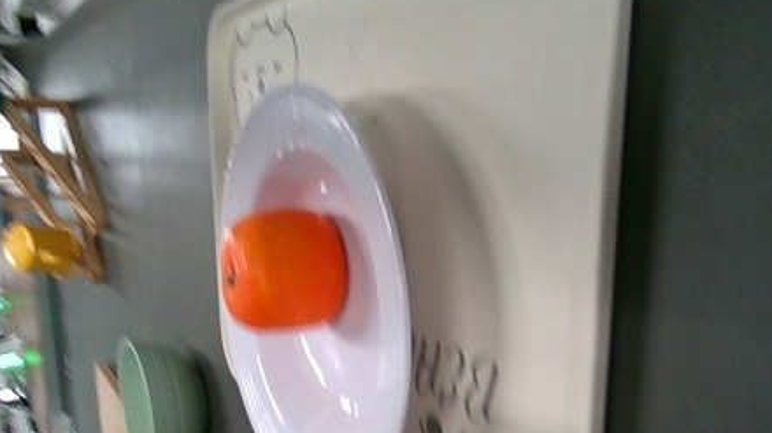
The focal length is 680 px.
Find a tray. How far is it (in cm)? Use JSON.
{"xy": [521, 153], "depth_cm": 25.1}
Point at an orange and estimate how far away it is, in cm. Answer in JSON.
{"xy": [286, 267], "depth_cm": 34.2}
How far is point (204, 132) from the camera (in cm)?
54.7
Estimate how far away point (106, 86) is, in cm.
82.3
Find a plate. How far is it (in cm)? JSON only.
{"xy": [364, 400], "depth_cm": 36.6}
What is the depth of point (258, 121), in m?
0.376
